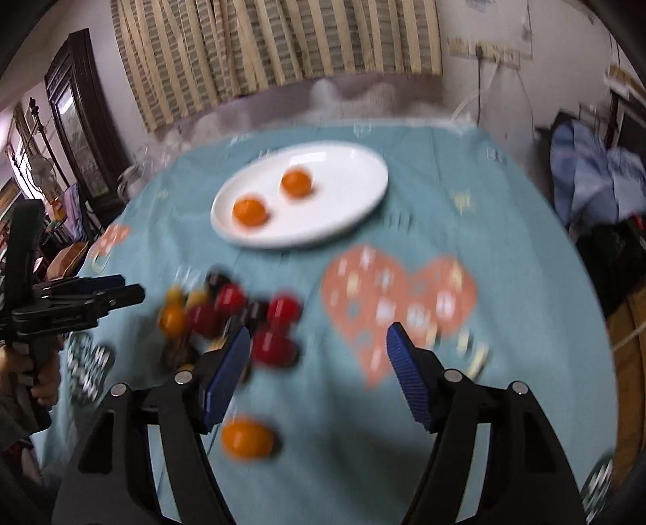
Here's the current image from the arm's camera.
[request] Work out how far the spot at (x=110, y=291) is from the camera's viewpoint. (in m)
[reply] 0.154
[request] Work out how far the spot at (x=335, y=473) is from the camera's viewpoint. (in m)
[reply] 0.128
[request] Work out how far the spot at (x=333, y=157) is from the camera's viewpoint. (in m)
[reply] 0.390
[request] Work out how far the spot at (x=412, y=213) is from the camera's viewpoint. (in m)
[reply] 0.279
